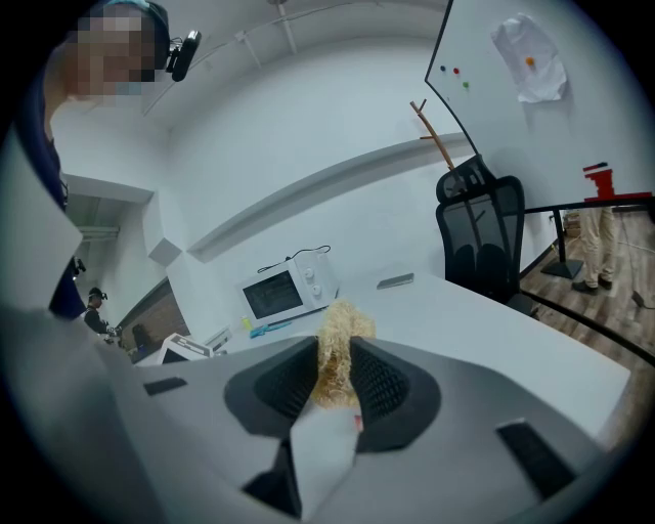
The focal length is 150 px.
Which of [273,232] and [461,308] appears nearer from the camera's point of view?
[461,308]

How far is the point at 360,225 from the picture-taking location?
3.467 ft

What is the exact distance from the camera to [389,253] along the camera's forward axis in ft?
3.467

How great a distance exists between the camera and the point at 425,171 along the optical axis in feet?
3.192

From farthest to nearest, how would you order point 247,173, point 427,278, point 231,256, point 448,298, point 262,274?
1. point 231,256
2. point 247,173
3. point 262,274
4. point 427,278
5. point 448,298

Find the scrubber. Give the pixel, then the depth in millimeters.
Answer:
(335, 337), 103 millimeters

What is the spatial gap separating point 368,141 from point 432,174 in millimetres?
554

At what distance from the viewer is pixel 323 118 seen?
861mm

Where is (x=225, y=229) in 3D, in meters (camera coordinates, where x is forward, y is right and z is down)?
(1.108, -0.884, -0.259)

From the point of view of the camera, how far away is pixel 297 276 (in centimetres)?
61.9

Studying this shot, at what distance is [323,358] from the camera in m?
0.099

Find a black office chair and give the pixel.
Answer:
(481, 241)

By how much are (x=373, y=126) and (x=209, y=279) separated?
72.79 inches

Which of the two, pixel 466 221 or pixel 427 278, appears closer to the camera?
pixel 427 278

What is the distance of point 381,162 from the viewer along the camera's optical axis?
3.244 feet

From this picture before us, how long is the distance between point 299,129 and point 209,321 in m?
1.693

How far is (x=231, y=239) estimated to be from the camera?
115.8 centimetres

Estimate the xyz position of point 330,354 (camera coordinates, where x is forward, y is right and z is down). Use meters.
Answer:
(0.099, -0.002, 0.066)

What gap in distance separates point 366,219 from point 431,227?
49.2 centimetres
